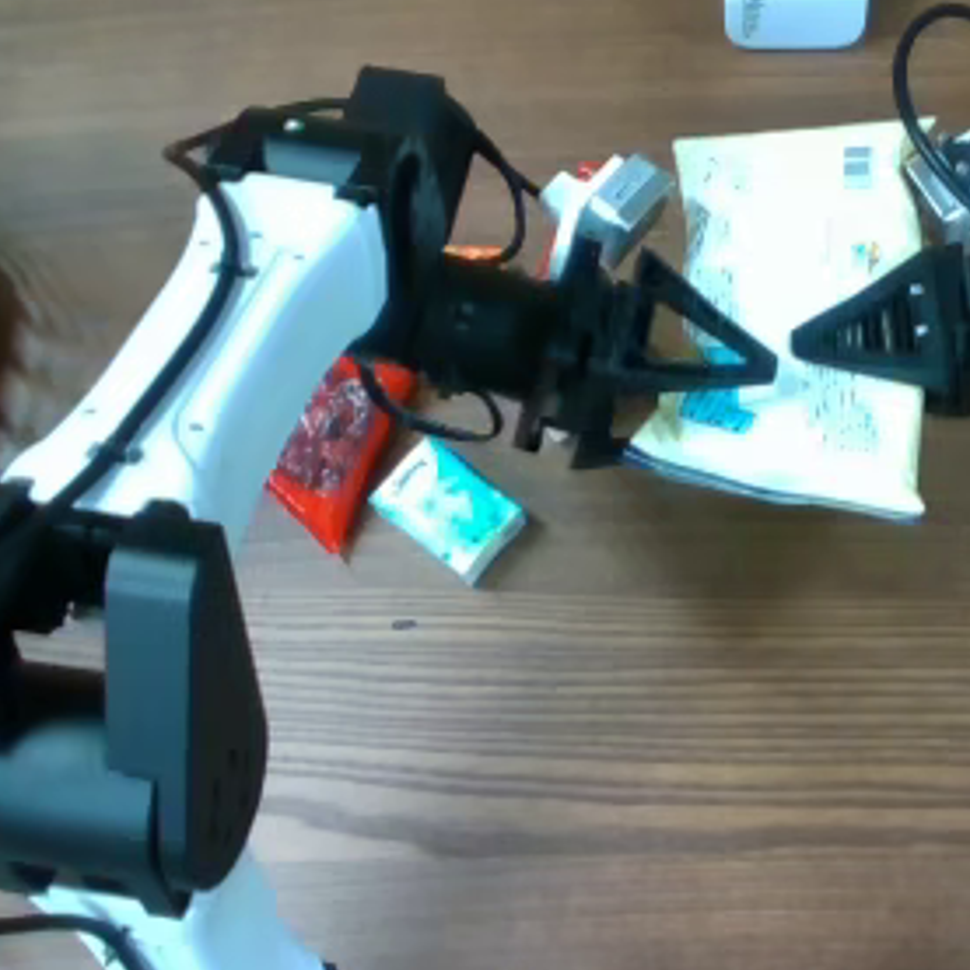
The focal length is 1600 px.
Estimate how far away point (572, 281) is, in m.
0.68
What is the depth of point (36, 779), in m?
0.48
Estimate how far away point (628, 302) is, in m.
0.67
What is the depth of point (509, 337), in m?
0.69
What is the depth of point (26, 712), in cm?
48.5
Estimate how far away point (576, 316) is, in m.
0.71
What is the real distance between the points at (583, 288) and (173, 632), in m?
0.30
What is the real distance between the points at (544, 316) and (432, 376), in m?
0.06
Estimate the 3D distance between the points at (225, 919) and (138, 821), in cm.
12.0
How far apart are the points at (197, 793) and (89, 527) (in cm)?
8.4
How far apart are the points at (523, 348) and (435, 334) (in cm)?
3.8
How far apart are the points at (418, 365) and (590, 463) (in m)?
0.09
